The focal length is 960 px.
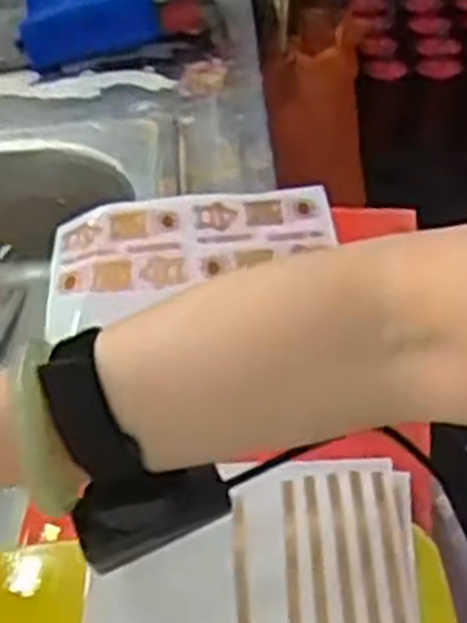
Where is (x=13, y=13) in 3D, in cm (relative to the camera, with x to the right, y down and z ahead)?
(-21.3, -28.3, 97.6)

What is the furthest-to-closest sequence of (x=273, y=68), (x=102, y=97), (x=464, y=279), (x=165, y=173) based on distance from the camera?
(x=273, y=68)
(x=102, y=97)
(x=165, y=173)
(x=464, y=279)

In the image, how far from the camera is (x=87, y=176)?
794 millimetres

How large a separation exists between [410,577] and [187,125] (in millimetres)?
487

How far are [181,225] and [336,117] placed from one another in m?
0.409

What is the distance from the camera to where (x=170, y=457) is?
39.7 centimetres

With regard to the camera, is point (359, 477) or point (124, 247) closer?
point (359, 477)

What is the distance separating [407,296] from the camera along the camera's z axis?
33.7 cm

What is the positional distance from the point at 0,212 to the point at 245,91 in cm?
22.9

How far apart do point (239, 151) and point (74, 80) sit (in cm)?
19.5

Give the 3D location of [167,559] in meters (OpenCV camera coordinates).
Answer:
(-0.032, 0.119, 0.452)

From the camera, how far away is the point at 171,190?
74.2cm

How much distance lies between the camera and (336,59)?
3.369 ft

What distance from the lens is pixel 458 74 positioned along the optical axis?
6.463 ft

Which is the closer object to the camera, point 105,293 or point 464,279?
point 464,279

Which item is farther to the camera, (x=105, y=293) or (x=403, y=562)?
(x=105, y=293)

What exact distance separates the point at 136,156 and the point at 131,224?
11.5 cm

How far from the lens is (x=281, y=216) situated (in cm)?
69.3

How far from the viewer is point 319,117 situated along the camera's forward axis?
105.6cm

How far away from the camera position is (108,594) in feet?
1.417

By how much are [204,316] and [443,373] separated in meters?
0.089

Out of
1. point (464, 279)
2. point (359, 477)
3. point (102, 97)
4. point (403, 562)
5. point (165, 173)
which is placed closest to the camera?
point (464, 279)

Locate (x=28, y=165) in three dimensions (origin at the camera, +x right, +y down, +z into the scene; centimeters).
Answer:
(-17.0, -11.8, 81.6)
